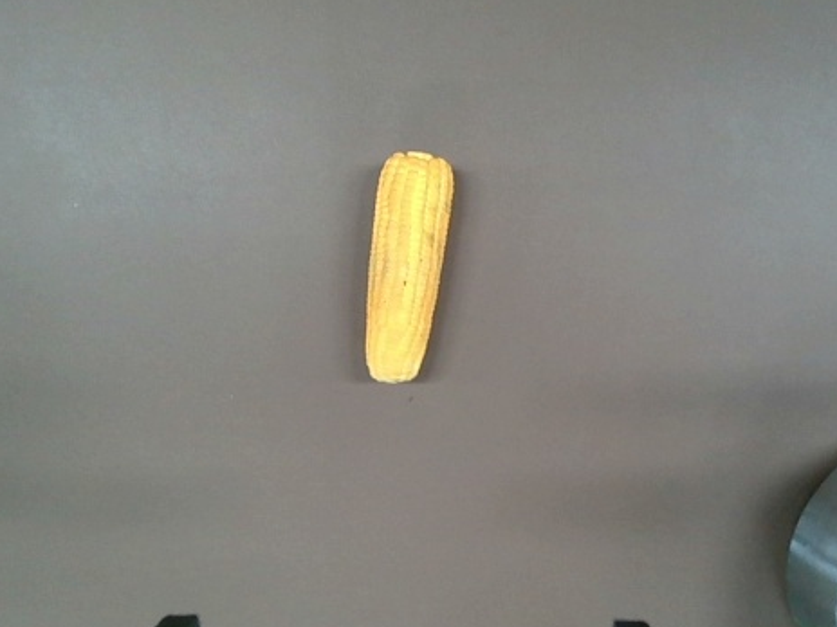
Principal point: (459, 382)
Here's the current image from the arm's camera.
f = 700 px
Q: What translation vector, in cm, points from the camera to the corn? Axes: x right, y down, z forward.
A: (-3.6, -7.7, 46.4)
